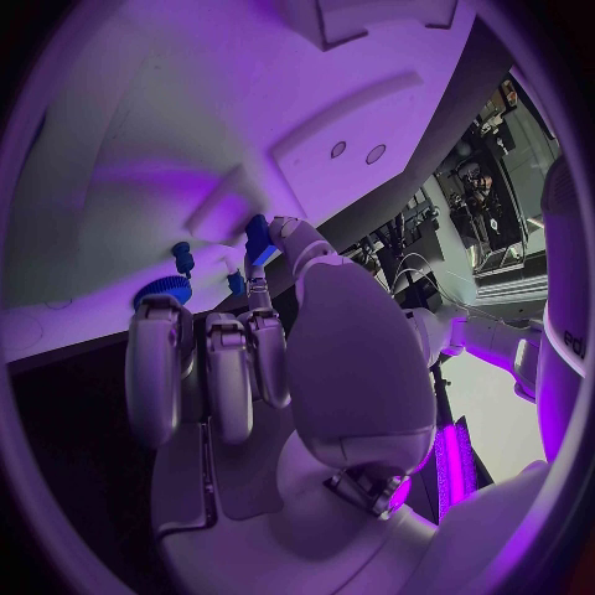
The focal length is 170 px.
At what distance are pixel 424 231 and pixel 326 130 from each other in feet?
4.878

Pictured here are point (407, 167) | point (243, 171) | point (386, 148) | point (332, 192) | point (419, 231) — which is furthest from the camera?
point (419, 231)

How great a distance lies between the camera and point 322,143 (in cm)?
8.6

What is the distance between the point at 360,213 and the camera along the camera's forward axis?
29.6 centimetres

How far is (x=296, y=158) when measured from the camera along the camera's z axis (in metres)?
0.088

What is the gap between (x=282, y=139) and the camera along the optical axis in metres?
0.080

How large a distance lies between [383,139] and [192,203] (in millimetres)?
149

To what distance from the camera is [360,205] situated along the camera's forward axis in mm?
256

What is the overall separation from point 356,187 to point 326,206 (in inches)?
1.60

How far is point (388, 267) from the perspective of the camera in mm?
1222

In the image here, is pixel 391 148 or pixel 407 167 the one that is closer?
pixel 391 148

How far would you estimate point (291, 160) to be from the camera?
8.8 centimetres

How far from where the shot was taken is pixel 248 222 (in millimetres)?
124

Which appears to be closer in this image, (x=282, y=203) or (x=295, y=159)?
(x=295, y=159)

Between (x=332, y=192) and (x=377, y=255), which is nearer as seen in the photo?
(x=332, y=192)

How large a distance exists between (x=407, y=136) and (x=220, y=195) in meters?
0.174

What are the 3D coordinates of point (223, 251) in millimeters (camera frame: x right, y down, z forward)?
(-68, -37, 154)

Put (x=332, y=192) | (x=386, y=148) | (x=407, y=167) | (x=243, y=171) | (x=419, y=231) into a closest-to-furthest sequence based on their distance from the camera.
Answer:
(x=243, y=171), (x=386, y=148), (x=332, y=192), (x=407, y=167), (x=419, y=231)

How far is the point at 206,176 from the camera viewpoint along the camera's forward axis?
7.5 centimetres

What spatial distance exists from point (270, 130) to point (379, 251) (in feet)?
4.573

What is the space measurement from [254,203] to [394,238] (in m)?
0.770

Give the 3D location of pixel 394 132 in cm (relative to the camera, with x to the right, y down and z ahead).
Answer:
(8.5, -11.0, 9.7)

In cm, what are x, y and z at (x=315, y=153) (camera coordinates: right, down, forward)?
(1.5, -7.4, 9.1)
